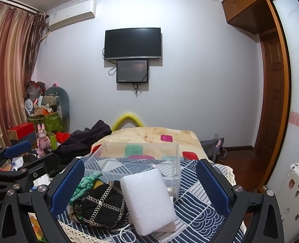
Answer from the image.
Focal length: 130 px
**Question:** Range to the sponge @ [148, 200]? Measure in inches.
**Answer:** 7.9 in

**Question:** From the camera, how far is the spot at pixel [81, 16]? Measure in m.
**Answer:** 1.272 m

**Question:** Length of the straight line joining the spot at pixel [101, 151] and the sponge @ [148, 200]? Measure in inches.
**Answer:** 10.7 in

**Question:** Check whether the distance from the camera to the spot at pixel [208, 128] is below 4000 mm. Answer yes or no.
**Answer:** yes

